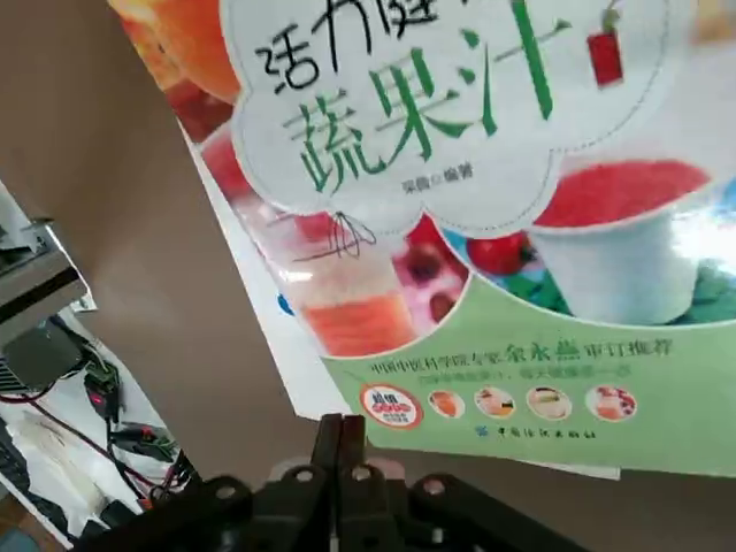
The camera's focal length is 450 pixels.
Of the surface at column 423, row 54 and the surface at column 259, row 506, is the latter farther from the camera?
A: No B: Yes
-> A
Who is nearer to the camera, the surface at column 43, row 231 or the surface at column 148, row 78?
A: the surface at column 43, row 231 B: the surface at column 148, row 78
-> B
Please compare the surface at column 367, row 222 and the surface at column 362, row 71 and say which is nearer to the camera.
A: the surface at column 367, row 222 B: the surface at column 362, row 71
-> B
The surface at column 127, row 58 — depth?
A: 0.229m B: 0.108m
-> A
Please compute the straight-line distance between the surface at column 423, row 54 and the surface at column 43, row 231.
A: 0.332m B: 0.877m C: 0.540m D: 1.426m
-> A
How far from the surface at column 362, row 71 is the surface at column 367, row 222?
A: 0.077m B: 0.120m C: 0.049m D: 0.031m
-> C
